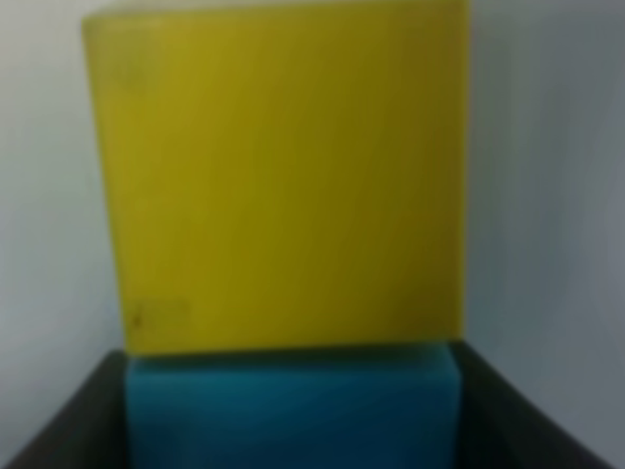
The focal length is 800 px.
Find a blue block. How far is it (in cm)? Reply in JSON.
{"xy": [288, 427], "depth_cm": 9.9}
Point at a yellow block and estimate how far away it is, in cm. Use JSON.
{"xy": [282, 156], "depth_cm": 8.7}
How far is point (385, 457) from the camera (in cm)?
10.0
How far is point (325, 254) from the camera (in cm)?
9.1
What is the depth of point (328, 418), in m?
0.098
